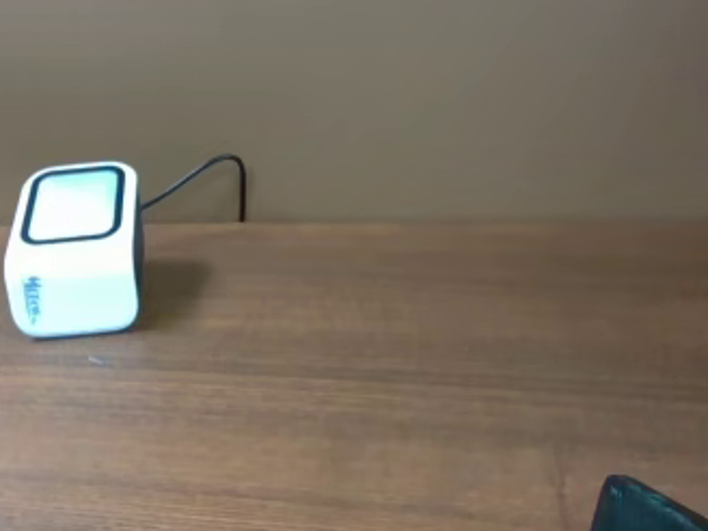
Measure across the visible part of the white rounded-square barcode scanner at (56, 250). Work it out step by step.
Physical size ≈ 9.3 cm
Edges: (7, 250), (141, 250)
Apparent size = 141 − 7 = 134 px
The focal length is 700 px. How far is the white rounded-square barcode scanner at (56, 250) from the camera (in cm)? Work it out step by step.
Depth = focal length × physical size ÷ apparent size = 700 × 9.3 ÷ 134 = 48.6 cm
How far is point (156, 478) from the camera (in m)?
0.361
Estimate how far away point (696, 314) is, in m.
0.455
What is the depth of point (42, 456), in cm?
38.3
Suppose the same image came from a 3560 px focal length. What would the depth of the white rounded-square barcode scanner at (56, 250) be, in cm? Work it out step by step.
Depth = focal length × physical size ÷ apparent size = 3560 × 9.3 ÷ 134 = 247.1 cm
